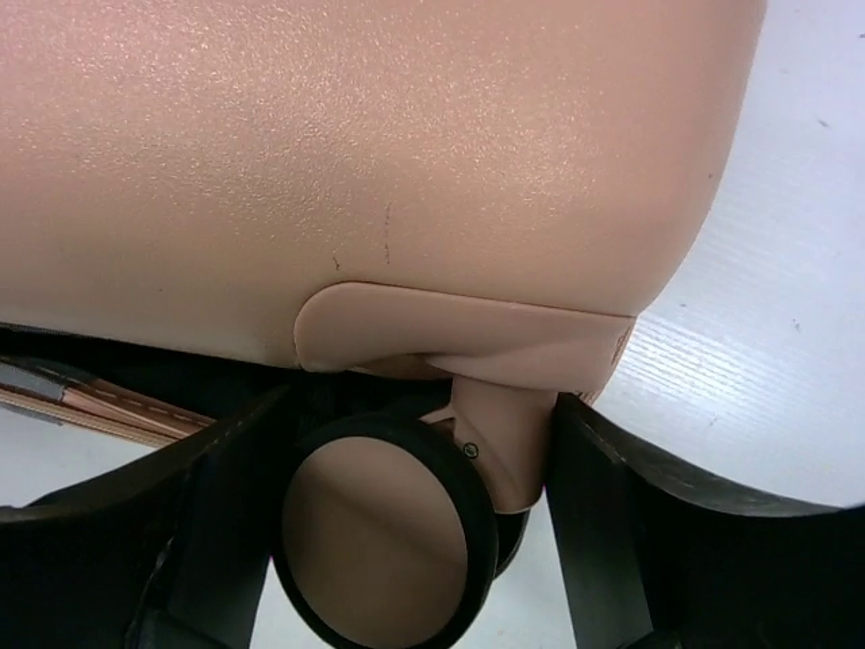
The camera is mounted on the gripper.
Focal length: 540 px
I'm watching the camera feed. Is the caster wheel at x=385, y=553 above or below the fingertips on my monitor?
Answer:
The caster wheel at x=385, y=553 appears below the fingertips in the camera image.
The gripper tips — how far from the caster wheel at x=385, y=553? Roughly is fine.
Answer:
It measures 4cm.
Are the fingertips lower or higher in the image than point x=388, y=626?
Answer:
In the image, the fingertips appear higher than point x=388, y=626.
